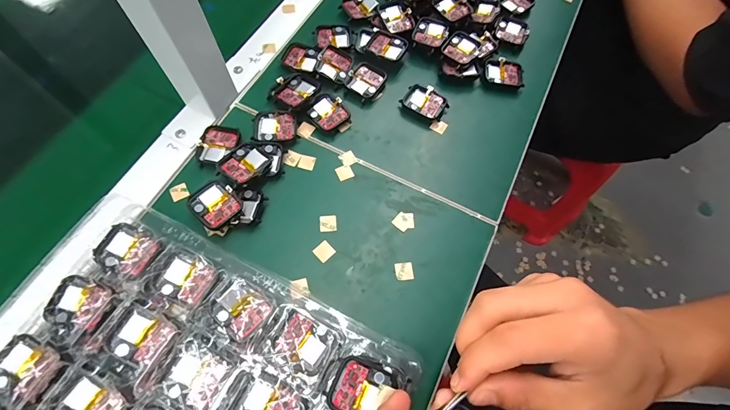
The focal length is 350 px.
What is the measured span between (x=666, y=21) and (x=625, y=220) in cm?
89.1

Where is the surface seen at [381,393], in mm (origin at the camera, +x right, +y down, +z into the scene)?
(12, 132, 248)

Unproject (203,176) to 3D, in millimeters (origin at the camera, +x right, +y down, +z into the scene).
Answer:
(-157, -28, 346)

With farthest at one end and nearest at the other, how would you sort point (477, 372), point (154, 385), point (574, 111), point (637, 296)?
point (637, 296) → point (574, 111) → point (154, 385) → point (477, 372)

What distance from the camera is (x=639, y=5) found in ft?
1.590

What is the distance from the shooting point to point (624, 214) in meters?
1.175

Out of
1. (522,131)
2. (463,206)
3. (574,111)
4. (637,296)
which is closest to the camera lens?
(463,206)

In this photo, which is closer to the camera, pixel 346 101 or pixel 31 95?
pixel 346 101

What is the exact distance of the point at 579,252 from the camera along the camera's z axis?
3.668 ft

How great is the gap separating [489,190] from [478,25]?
209mm

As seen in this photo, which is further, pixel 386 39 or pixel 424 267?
pixel 386 39

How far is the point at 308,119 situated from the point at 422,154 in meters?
0.125

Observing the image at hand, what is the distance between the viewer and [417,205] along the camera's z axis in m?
0.342

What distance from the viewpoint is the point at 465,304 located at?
12.14 inches

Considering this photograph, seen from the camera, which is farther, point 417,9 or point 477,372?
point 417,9

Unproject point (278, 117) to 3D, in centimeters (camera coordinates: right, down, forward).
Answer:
(-9.0, -9.1, 36.7)

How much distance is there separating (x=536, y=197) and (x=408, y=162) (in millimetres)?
1005

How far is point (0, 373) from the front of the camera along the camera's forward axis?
0.248 m

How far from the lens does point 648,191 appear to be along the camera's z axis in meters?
1.172

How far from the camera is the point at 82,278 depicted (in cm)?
27.4

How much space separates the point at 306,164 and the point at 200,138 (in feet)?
0.355

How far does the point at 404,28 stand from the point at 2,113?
2.252 ft

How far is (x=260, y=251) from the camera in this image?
0.318m
